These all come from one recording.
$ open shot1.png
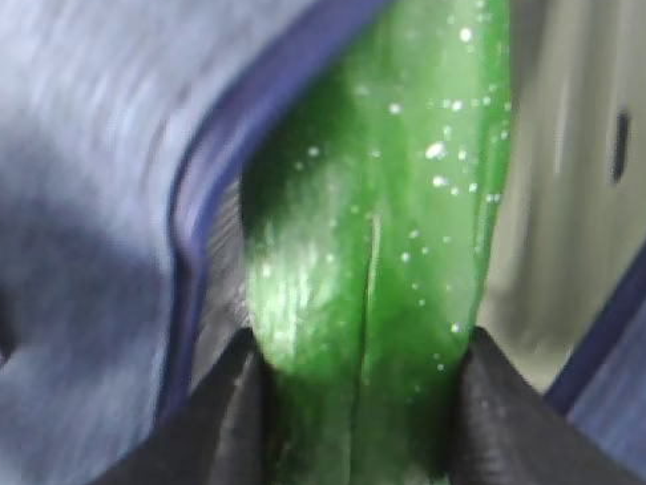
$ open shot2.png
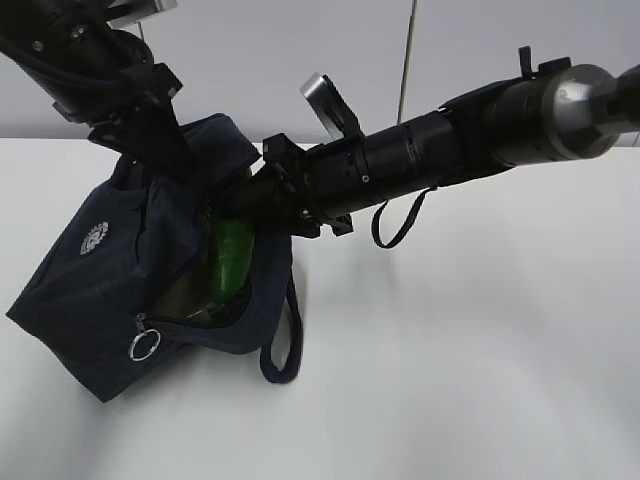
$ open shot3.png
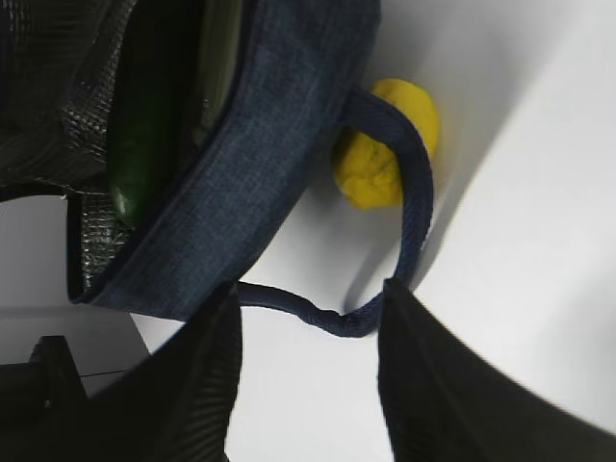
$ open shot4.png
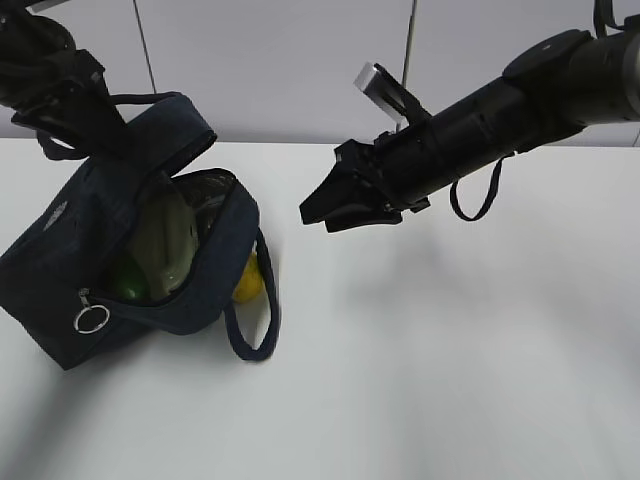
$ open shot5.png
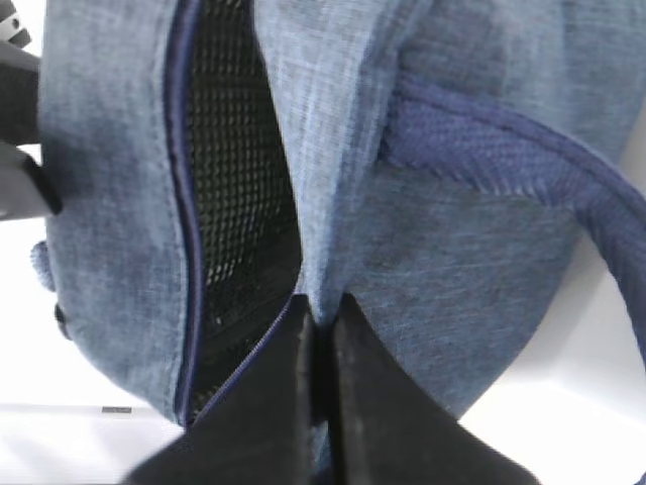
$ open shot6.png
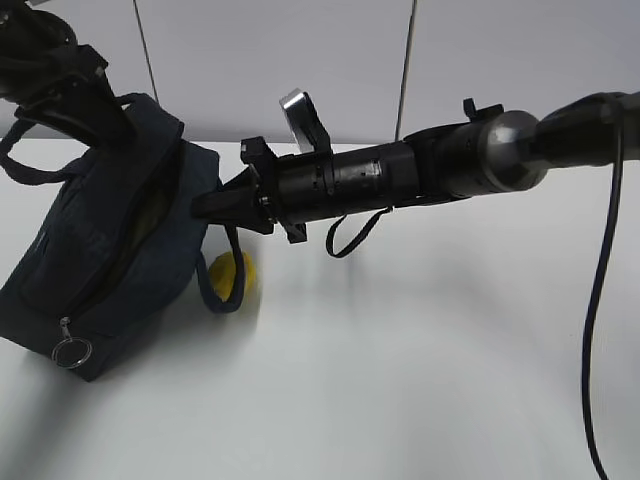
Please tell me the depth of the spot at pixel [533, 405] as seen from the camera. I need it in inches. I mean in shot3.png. Approx. 2.7 inches
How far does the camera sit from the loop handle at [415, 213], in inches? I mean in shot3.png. Approx. 9.4 inches
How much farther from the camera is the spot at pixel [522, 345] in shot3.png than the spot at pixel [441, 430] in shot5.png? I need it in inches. 5.9 inches
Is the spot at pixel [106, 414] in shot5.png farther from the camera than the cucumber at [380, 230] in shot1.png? Yes
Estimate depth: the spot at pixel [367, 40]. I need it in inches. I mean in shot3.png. Approx. 7.7 inches
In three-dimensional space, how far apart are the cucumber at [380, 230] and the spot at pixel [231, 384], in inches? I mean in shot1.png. Approx. 1.2 inches
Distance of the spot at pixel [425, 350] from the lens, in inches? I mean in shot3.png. Approx. 3.3 inches
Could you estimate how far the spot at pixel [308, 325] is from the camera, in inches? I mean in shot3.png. Approx. 12.3 inches
